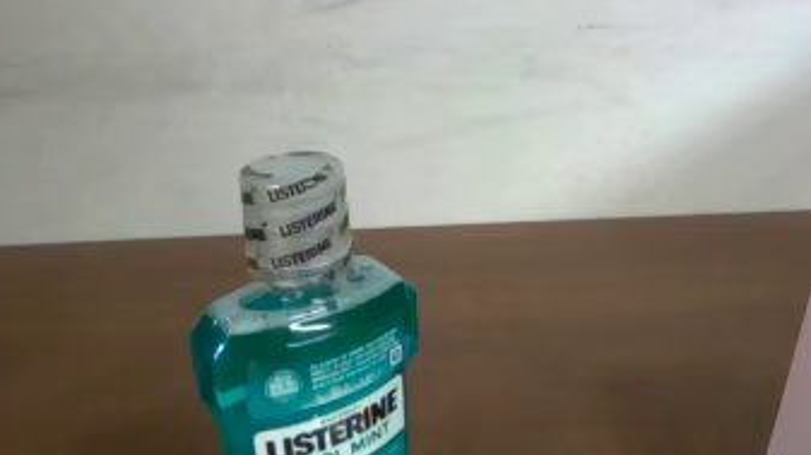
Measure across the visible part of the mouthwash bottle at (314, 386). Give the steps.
Physical size: about 6.6 cm
Edge pixels: (208, 404), (405, 371)
Apparent size = sqrt((405 - 208)^2 + (404 - 371)^2) = 200 px
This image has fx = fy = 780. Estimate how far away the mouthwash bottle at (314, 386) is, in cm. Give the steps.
Depth = focal length * physical size / apparent size = 780 * 6.6 / 200 = 25.7 cm
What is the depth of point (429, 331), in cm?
48.4
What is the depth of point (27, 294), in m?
0.556
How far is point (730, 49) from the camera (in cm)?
55.3
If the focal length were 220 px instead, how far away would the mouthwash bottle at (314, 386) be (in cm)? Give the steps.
Depth = focal length * physical size / apparent size = 220 * 6.6 / 200 = 7.3 cm
